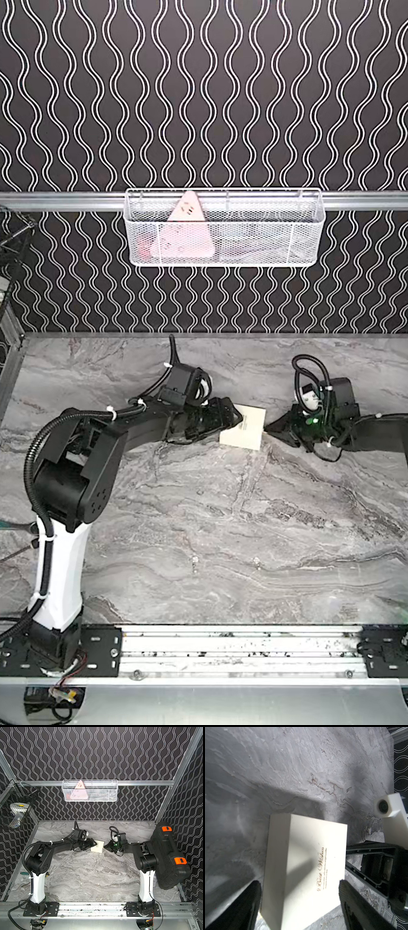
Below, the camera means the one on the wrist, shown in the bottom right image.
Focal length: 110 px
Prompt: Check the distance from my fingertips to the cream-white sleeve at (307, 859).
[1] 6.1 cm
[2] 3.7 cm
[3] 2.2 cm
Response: 3

